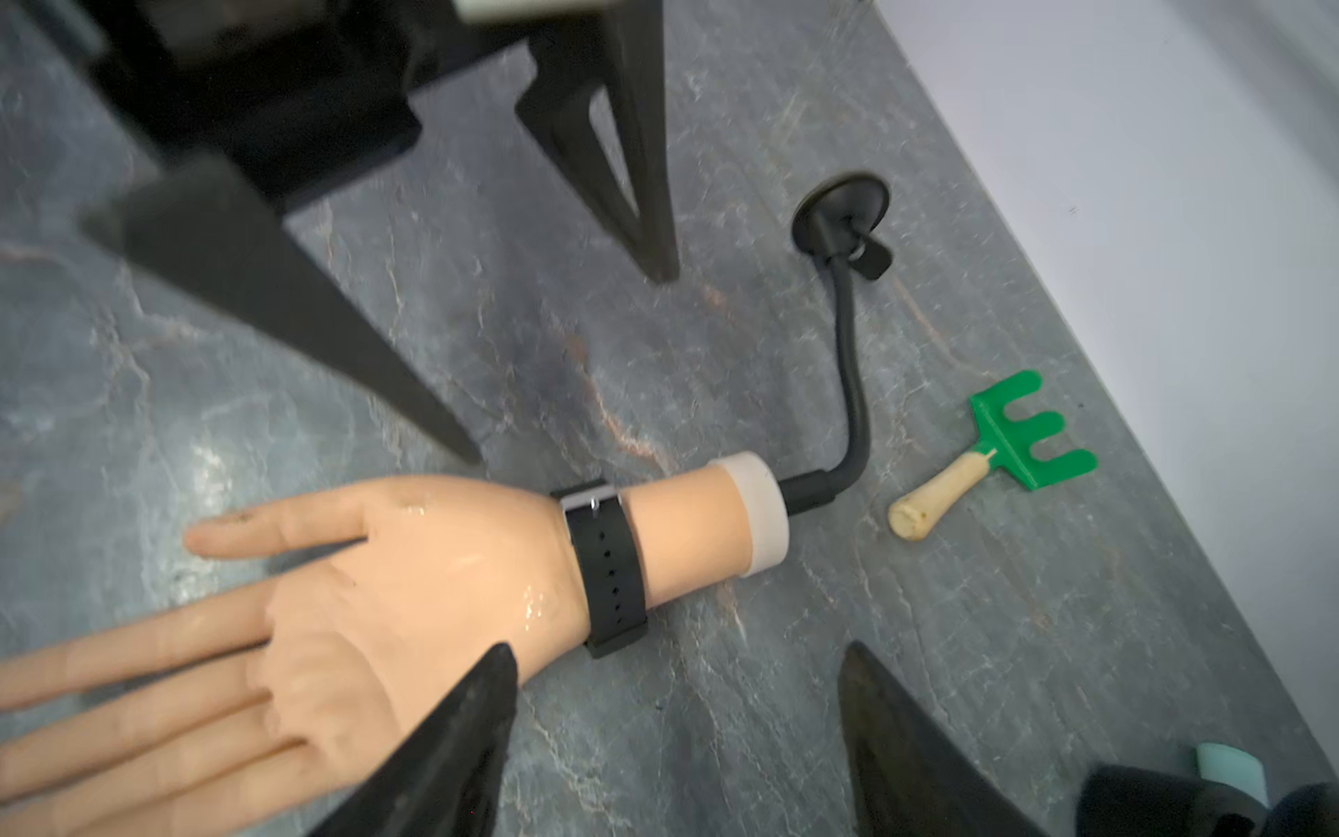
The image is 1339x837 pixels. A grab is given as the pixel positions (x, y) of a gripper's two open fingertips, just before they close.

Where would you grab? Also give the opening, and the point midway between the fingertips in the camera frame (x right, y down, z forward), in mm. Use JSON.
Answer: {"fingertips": [[937, 447], [971, 506]], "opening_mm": 40, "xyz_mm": [184, 42, 307]}

